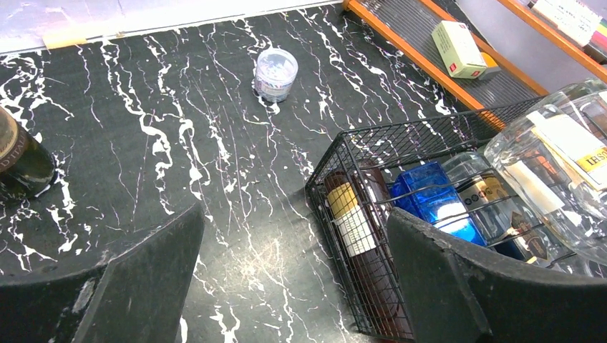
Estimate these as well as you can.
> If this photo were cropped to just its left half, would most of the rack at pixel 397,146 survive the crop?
no
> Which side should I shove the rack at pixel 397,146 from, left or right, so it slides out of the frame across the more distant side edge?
right
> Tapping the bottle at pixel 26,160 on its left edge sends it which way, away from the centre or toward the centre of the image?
toward the centre
